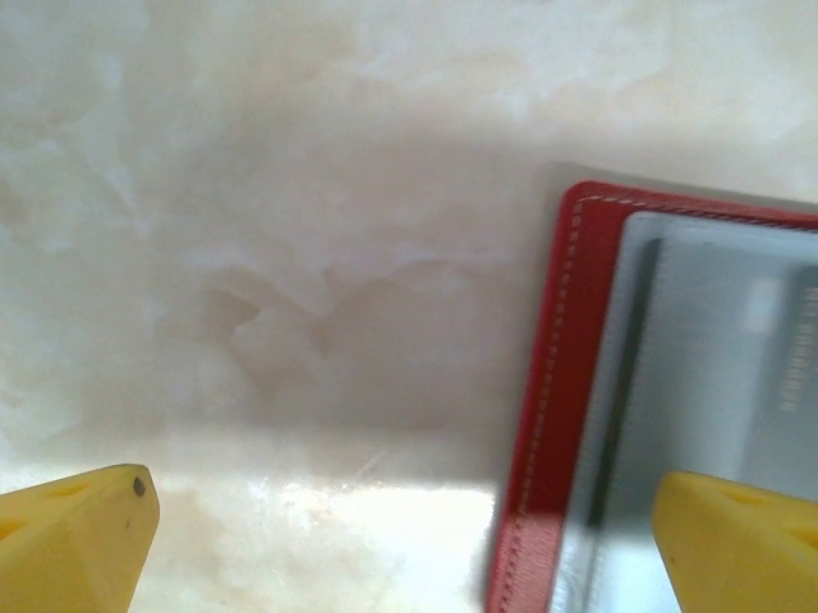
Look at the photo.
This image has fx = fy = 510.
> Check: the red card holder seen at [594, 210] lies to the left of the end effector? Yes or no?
No
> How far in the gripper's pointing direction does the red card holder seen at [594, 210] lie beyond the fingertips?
~1.3 in
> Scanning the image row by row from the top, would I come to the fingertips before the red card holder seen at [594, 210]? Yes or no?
No
